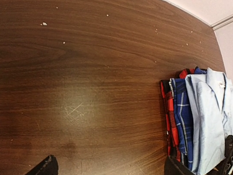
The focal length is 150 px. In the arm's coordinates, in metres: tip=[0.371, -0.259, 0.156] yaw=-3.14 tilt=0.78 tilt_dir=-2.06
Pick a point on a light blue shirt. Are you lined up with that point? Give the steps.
Light blue shirt: pixel (209, 115)
Going straight down, the gripper lands at: (73, 141)
Gap right in the image ≈ 0.243 m
Gap up in the image ≈ 0.038 m
Image right, in the arm's axes = (cos(yaw), sin(yaw)) = (cos(-3.14), sin(-3.14)) = (-1.000, -0.002)
Image up, in the arm's axes = (-sin(yaw), cos(yaw)) = (0.002, -1.000)
Move = gap right × image right + gap up × image up = 0.243 × (-1.000, -0.002) + 0.038 × (0.002, -1.000) = (-0.243, -0.038) m
New position = tip + move = (0.371, -0.259) + (-0.243, -0.038) = (0.128, -0.297) m
Distance to move = √((-0.243)² + (-0.038)²) = 0.246 m
Lined up (within 0.02 m)? 0.246 ≥ 0.02, so no
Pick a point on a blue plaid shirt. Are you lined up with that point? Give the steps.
Blue plaid shirt: pixel (182, 115)
Going straight down, the gripper lands at: (73, 141)
Gap right in the image ≈ 0.211 m
Gap up in the image ≈ 0.043 m
Image right, in the arm's axes = (cos(yaw), sin(yaw)) = (cos(-3.14), sin(-3.14)) = (-1.000, -0.002)
Image up, in the arm's axes = (-sin(yaw), cos(yaw)) = (0.002, -1.000)
Move = gap right × image right + gap up × image up = 0.211 × (-1.000, -0.002) + 0.043 × (0.002, -1.000) = (-0.211, -0.043) m
New position = tip + move = (0.371, -0.259) + (-0.211, -0.043) = (0.160, -0.302) m
Distance to move = √((-0.211)² + (-0.043)²) = 0.215 m
Lined up (within 0.02 m)? 0.215 ≥ 0.02, so no
